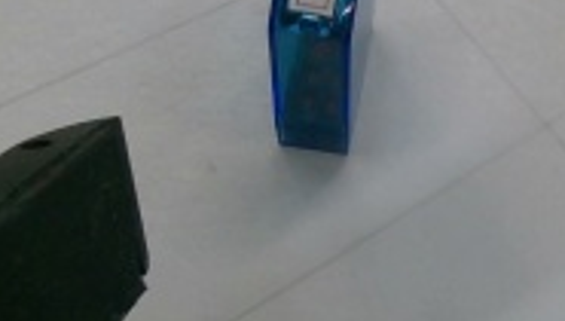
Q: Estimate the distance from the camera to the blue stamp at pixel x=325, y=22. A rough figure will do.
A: 0.15 metres
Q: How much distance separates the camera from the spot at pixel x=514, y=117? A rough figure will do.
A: 0.20 metres
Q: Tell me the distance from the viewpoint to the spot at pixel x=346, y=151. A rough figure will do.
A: 0.19 metres
